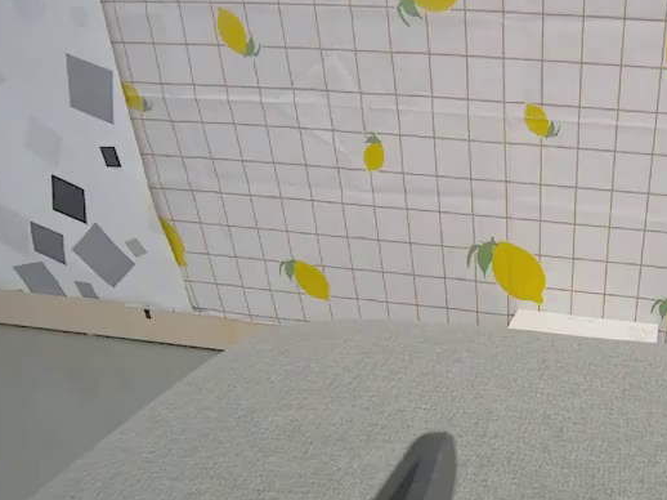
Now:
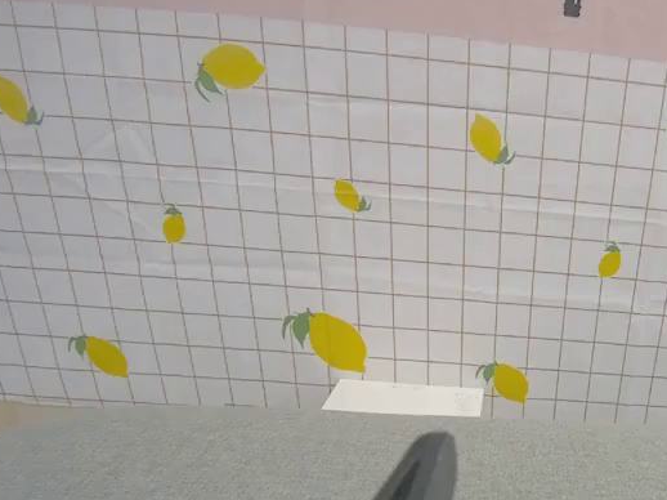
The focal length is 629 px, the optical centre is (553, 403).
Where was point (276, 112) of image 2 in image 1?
[472, 35]
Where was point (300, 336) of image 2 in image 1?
[483, 265]
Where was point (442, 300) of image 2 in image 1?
[624, 231]
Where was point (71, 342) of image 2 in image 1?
[281, 265]
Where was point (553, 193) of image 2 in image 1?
out of view
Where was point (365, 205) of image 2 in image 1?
[553, 130]
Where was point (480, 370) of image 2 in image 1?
[657, 305]
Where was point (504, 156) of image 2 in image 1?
out of view
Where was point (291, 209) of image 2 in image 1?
[482, 135]
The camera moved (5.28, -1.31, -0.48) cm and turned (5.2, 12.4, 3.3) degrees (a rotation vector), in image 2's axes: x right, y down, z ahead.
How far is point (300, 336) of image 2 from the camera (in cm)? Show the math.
Same point in image 1: (483, 265)
Lens distortion: small
Corrected for the turn = (483, 265) rotated by (-5.2, -12.4, -3.3) degrees = (335, 327)
Parallax in x = 335 − 300 = 35 px
Pixels from centre = 335 − 553 = -218 px
Depth = (focal length × move right − pixels from centre × move ahead) / parallax = (629 × 5.28 − (-218) × (-0.48)) / 35 = (3321.12 − 104.64) / 35 = 3216.48 / 35 = 91.9 cm
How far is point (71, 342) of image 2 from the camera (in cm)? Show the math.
Same point in image 1: (281, 265)
Lens distortion: too large to triangulate
Depth by eye ≈ 91.7 cm
